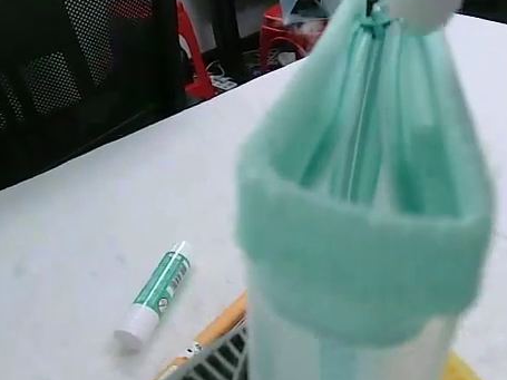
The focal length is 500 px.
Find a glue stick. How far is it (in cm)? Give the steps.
Position in the image: (157, 292)
Endpoints: (123, 349), (188, 244)
Span in pixels = sqrt((188 - 123)^2 + (349 - 244)^2) = 123 px
Actual span: about 8.7 cm
Distance = focal length * actual span / span in pixels = 500 * 8.7 / 123 = 35.4 cm
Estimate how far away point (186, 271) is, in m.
0.36
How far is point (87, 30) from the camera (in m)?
0.56
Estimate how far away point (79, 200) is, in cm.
43.4
